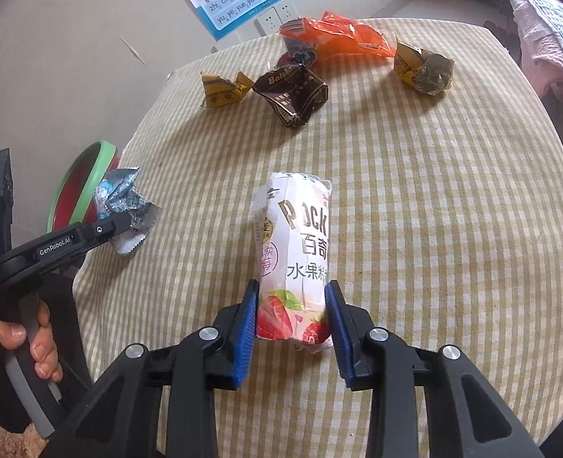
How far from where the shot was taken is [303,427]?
11.3cm

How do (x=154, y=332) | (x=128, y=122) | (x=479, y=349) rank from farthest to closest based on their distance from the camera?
(x=128, y=122) → (x=154, y=332) → (x=479, y=349)

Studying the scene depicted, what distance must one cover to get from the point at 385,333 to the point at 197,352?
62 millimetres

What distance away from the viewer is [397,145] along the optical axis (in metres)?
0.158

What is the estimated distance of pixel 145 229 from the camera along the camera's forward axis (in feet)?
0.716

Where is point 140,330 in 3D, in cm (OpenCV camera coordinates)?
(-13.0, 9.2, 18.6)

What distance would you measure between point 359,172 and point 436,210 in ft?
0.192

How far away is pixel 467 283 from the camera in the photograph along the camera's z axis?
109 millimetres

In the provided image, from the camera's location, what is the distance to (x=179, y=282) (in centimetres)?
18.4

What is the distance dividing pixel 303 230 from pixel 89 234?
0.532ft

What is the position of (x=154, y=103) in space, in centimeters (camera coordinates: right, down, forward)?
(-22.3, -21.7, 35.0)

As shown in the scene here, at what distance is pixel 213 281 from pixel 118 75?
56.6 centimetres

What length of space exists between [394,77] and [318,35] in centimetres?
8.0

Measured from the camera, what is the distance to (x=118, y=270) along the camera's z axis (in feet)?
0.741

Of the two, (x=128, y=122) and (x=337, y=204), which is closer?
(x=337, y=204)

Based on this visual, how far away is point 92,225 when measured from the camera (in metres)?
0.160

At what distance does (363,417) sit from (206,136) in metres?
0.277

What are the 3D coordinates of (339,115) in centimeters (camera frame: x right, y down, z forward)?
(4.8, -9.5, 18.7)

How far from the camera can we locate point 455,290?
0.365ft

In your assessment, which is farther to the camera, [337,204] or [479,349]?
[337,204]

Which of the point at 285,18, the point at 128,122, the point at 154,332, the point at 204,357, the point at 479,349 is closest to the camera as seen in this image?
the point at 204,357

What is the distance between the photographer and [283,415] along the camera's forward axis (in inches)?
4.75

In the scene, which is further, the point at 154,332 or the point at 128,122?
the point at 128,122
